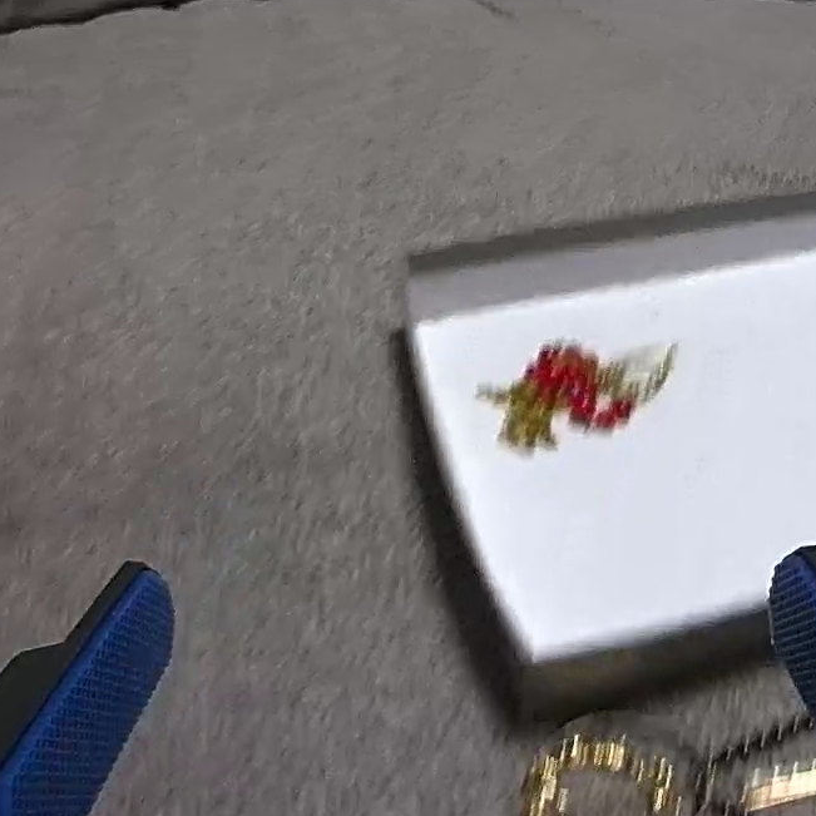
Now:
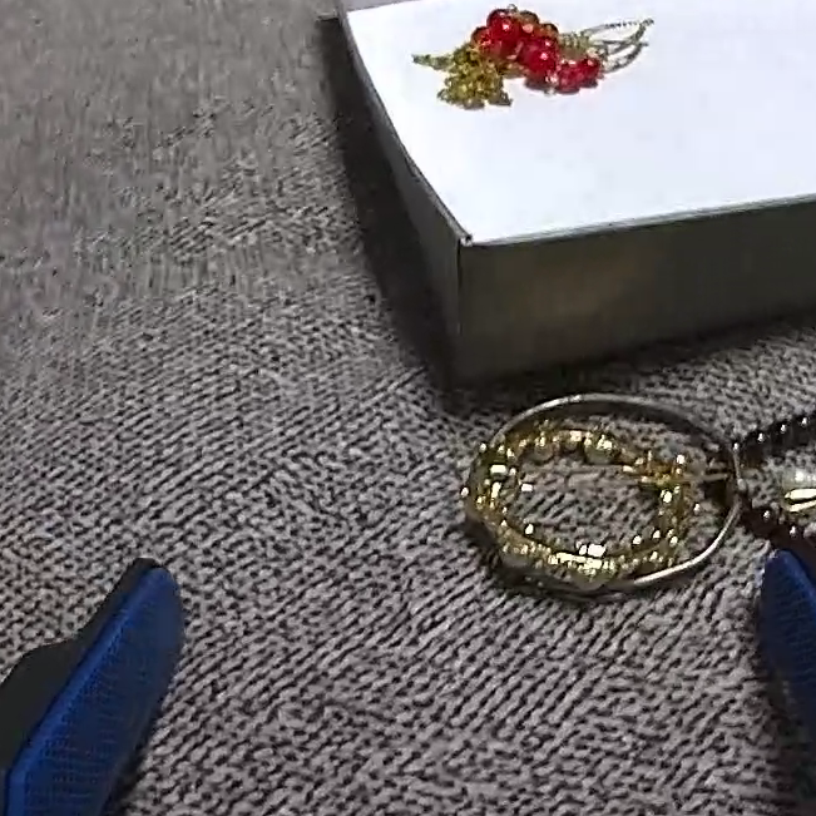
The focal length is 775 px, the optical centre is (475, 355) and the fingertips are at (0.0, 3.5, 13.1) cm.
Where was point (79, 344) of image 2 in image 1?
[231, 669]
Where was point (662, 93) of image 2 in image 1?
[685, 424]
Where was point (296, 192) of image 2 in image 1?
[387, 532]
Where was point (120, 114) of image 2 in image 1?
[229, 435]
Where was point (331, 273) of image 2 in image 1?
[420, 610]
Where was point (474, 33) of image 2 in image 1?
[527, 371]
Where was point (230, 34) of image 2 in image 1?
[316, 349]
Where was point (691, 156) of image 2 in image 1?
[703, 496]
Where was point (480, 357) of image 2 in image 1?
[537, 700]
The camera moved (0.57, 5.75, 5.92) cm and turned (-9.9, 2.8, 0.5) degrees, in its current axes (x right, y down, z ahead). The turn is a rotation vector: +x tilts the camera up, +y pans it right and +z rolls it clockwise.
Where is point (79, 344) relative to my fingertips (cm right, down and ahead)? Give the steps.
In image 1: (231, 669)
Lens distortion: too large to triangulate
Depth by eye: about 15.3 cm
Right of the camera: about -8.6 cm
Down from the camera: about -0.2 cm
From the fingertips = (right, down, depth) - fingertips = (-8.6, -0.2, 15.3) - (0.0, 3.5, 13.1) = (-8.6, -3.7, 2.2) cm
Between the fingers? no
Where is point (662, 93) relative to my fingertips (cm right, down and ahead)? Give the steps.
In image 1: (685, 424)
Lens distortion: too large to triangulate
Depth by eye: about 22.5 cm
Right of the camera: about 5.8 cm
Down from the camera: about -8.1 cm
From the fingertips = (right, down, depth) - fingertips = (5.8, -8.1, 22.5) - (0.0, 3.5, 13.1) = (5.8, -11.6, 9.4) cm
Between the fingers? no
